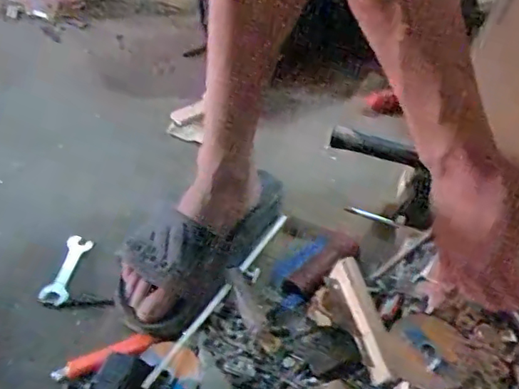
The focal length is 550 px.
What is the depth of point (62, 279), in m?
0.633
